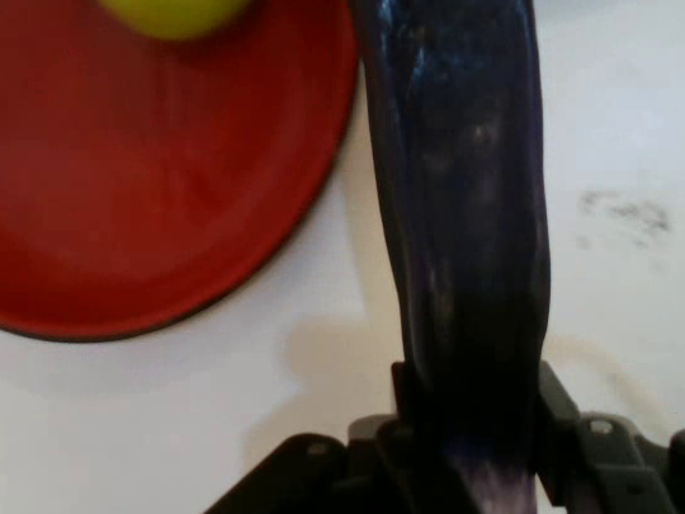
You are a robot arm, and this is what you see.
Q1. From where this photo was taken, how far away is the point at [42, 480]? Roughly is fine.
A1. ~366 mm.

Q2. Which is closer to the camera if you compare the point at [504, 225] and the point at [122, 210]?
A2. The point at [504, 225].

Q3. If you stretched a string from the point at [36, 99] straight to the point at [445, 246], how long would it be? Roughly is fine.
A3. ~274 mm.

